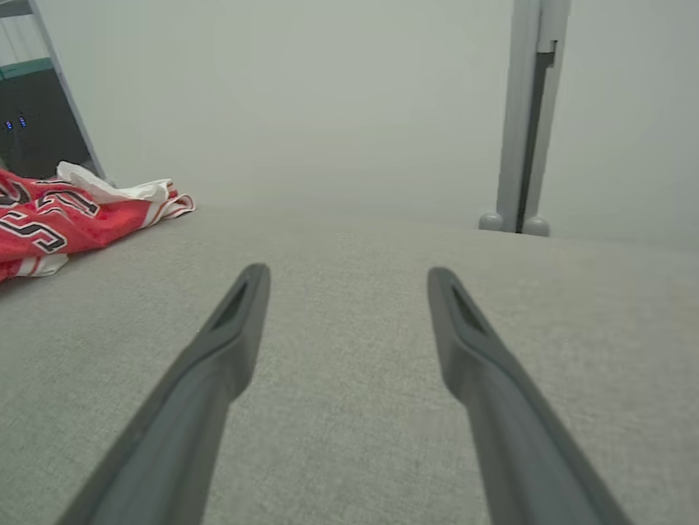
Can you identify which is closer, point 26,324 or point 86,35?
point 26,324

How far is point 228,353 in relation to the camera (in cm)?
8.1

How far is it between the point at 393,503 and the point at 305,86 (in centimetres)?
66.1

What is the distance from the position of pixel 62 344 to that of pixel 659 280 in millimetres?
456

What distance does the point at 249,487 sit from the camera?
7.66 inches

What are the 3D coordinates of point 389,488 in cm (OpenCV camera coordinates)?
(1.9, 10.4, 18.6)

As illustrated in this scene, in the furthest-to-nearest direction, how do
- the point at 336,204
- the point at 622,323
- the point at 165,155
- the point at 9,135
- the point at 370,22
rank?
the point at 9,135 > the point at 165,155 > the point at 336,204 > the point at 370,22 > the point at 622,323

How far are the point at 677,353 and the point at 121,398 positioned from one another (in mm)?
340

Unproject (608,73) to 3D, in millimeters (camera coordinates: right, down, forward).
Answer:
(334, -244, 502)

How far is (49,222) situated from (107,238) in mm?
57

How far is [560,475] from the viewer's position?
5.9 cm

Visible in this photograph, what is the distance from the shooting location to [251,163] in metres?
0.825

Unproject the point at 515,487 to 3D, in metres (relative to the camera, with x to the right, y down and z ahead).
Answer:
(0.025, 0.034, 0.061)

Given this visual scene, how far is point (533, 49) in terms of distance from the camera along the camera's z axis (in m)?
0.528

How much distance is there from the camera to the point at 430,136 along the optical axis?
2.111 ft

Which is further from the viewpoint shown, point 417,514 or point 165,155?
point 165,155

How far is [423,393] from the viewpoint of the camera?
0.227 meters

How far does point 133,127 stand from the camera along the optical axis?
0.917 meters

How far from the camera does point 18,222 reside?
0.365 meters

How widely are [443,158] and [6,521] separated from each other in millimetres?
638

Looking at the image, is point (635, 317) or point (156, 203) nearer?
point (635, 317)

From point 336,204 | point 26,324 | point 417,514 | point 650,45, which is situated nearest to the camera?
point 417,514

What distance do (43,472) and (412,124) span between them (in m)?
0.610
